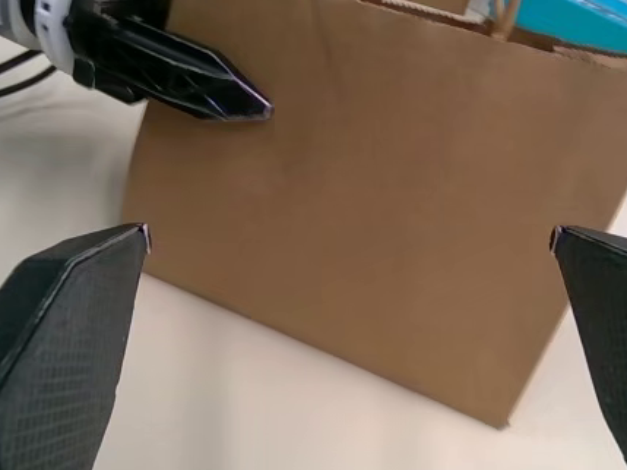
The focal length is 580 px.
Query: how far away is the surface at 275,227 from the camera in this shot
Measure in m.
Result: around 0.256 metres
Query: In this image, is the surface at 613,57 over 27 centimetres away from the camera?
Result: nope
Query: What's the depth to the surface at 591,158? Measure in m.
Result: around 0.210 metres
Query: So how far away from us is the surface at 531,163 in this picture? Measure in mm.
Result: around 216 millimetres
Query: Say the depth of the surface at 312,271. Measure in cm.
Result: around 25.8 centimetres
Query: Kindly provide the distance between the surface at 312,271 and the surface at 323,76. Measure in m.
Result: around 0.085 metres
